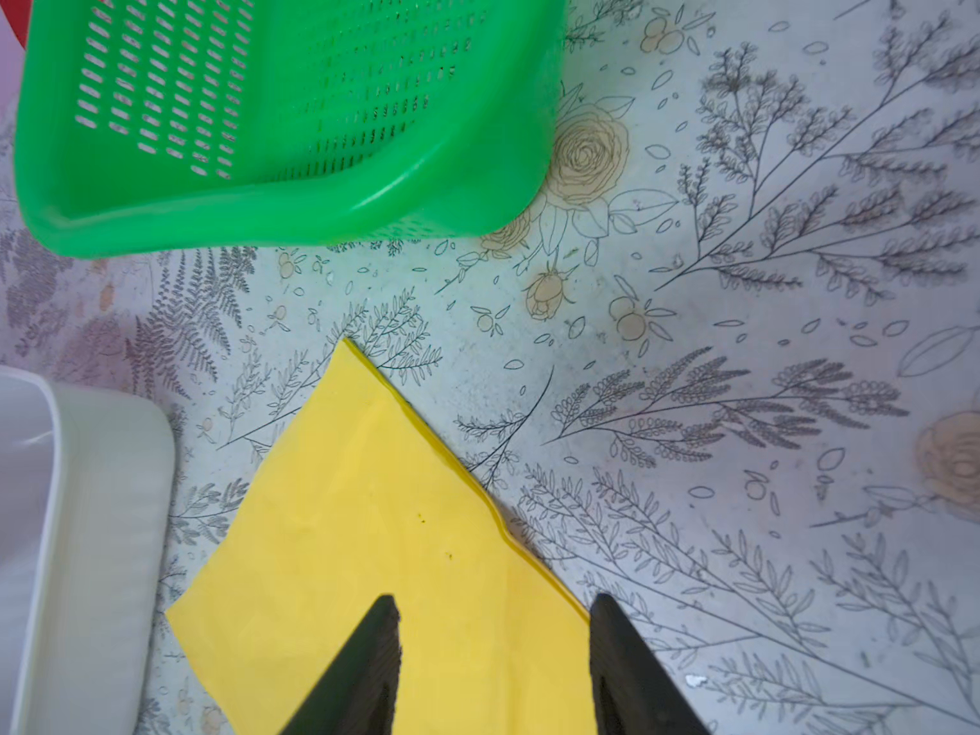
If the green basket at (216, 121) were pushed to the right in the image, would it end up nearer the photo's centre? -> Yes.
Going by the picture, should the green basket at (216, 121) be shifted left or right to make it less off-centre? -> Right.
